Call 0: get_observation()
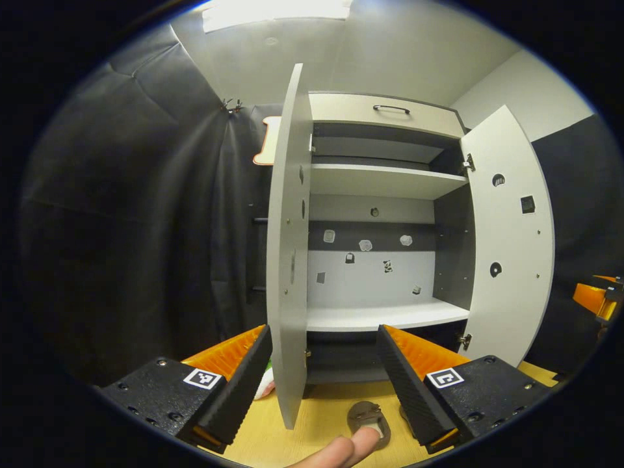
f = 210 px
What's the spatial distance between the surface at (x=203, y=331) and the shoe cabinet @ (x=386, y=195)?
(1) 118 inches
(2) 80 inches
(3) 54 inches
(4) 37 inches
4
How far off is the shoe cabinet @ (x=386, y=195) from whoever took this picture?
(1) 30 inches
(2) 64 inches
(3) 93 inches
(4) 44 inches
1
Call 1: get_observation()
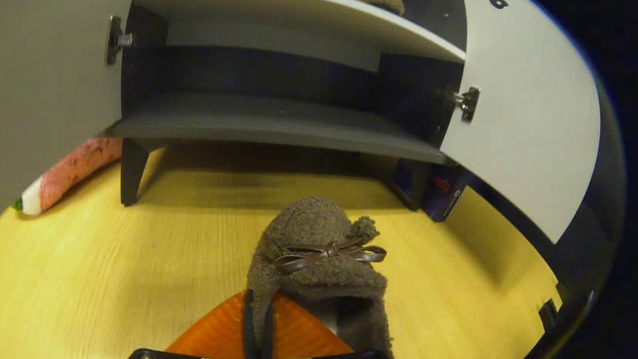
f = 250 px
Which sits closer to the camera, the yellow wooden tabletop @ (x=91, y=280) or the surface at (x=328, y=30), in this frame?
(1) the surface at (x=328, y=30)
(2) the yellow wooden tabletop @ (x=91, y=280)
2
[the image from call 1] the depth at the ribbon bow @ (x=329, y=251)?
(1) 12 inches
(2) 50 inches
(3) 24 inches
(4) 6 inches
4
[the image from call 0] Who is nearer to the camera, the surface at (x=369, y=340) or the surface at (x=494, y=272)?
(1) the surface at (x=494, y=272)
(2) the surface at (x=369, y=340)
1
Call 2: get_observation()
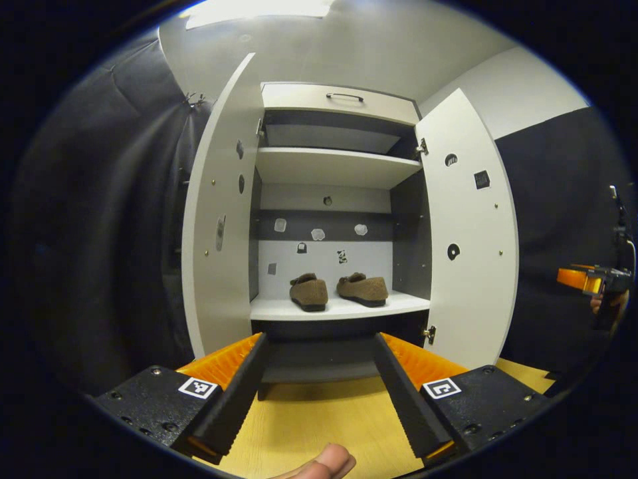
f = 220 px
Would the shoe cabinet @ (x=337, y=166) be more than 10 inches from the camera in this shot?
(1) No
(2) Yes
2
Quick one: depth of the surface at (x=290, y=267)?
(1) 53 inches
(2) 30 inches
2
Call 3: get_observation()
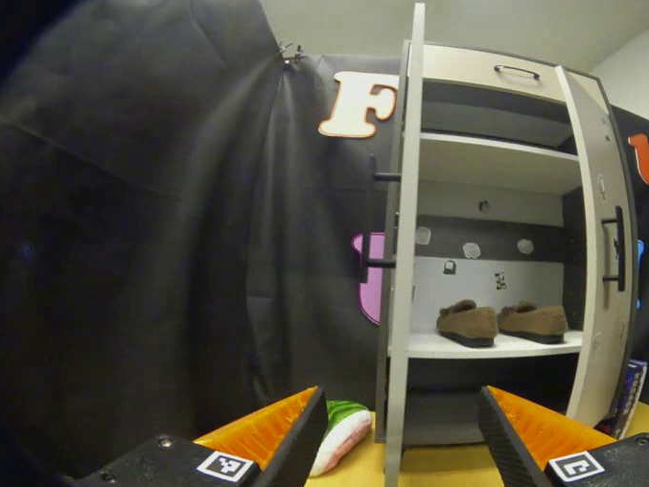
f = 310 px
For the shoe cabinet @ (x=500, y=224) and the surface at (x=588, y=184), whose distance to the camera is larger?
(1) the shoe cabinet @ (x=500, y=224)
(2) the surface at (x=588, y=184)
1
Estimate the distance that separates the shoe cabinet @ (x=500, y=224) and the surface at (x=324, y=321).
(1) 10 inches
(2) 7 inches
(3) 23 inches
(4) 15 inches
3
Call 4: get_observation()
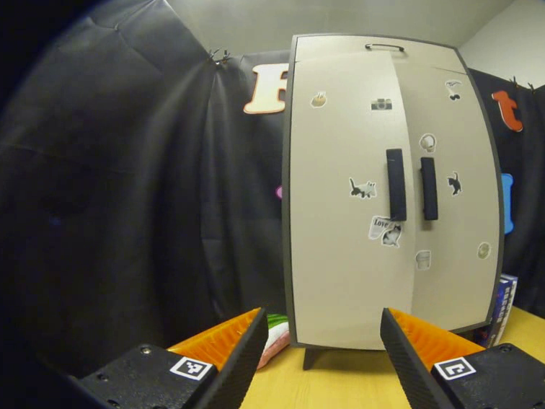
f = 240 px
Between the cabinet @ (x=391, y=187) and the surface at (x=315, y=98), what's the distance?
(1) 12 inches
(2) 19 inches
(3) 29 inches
1
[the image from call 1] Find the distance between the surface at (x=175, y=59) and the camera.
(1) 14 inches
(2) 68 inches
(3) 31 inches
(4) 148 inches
1
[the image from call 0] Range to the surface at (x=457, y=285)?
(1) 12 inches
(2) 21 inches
2
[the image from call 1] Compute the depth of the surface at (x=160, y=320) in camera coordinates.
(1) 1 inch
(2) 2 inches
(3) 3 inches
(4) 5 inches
4
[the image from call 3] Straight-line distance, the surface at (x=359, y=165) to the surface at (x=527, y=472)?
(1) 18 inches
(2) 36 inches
2
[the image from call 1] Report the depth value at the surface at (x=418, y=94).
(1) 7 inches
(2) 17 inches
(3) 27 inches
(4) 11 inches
2
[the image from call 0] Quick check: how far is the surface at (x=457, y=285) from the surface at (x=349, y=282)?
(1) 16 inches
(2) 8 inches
1
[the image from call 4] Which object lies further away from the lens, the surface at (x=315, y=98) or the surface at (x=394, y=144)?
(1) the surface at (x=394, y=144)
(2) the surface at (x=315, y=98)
2
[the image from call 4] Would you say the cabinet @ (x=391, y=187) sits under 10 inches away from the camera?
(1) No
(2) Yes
1
